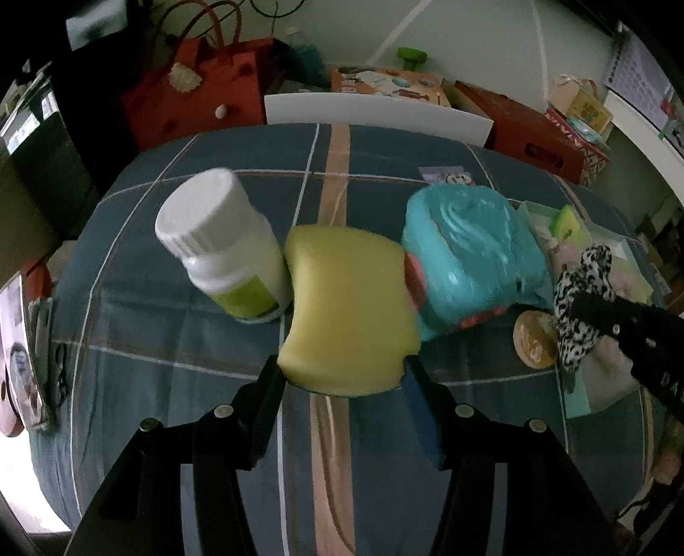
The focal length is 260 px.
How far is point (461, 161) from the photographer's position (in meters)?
0.308

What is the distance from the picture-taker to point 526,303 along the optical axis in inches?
7.37

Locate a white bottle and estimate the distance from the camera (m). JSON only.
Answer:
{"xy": [222, 244], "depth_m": 0.118}

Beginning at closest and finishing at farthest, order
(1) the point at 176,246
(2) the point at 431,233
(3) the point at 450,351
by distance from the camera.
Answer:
(1) the point at 176,246
(2) the point at 431,233
(3) the point at 450,351

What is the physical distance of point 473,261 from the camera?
0.118 m

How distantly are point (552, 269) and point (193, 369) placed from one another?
0.310m

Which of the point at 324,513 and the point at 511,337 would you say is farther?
the point at 511,337

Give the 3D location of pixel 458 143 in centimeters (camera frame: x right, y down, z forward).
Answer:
(18.9, -24.3, 34.1)

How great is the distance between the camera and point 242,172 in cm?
26.2

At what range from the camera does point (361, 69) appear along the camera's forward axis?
1.330ft

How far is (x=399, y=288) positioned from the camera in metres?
0.136

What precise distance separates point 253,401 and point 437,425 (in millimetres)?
62

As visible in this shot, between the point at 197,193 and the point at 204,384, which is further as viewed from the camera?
the point at 204,384

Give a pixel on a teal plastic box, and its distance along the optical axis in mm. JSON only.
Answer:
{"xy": [536, 218], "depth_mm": 244}

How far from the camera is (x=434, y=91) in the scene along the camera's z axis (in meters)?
0.390

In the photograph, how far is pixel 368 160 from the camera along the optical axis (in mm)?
285

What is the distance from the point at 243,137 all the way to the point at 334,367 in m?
0.356

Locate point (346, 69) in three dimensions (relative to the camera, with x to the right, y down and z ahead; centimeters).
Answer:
(1.4, -47.8, 40.5)

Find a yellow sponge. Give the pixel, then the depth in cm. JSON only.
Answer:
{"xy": [349, 308], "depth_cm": 12.1}

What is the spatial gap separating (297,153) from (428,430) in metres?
0.312
